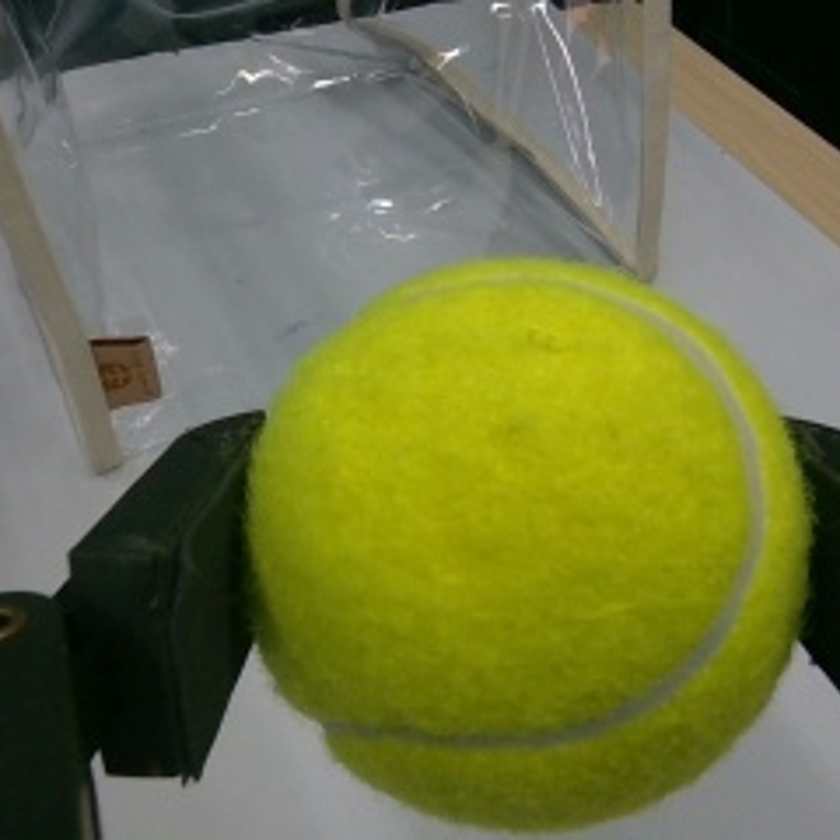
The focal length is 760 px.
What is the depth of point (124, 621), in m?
0.066
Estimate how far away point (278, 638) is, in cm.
8.0
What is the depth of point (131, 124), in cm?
39.4
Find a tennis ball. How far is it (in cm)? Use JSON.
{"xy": [530, 526], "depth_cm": 7.0}
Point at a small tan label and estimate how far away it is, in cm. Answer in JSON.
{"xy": [124, 358], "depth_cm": 23.7}
